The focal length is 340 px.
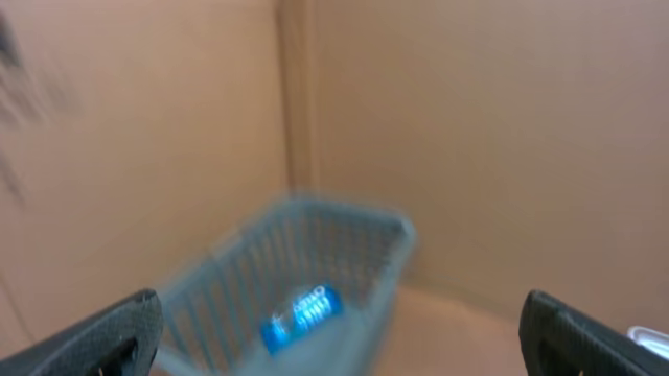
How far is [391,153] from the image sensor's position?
0.77 meters

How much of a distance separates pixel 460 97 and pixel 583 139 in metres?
0.22

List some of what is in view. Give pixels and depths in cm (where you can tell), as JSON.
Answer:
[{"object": "grey wire basket", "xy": [313, 251]}, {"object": "blue Oreo packet", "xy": [300, 315], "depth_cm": 72.5}]

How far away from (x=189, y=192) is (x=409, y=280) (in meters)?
0.57

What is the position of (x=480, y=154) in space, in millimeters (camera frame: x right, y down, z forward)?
(285, -69, 669)

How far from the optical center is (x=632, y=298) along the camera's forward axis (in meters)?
0.64

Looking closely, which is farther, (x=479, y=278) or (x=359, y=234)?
(x=479, y=278)

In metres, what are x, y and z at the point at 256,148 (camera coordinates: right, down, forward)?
(-0.188, -0.095, 0.805)

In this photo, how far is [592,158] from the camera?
581 mm

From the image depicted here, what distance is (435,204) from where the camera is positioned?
762mm

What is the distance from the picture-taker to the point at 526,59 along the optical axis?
0.57m

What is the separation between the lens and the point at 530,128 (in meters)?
0.61

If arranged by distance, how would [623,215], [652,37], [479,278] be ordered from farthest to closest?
[479,278] > [623,215] > [652,37]

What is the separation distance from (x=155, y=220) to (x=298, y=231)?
28.1cm

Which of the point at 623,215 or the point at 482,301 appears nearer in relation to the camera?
the point at 623,215

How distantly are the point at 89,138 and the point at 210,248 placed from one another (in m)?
0.34

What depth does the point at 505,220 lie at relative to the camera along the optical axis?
2.294 feet

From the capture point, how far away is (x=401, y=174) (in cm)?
77.3
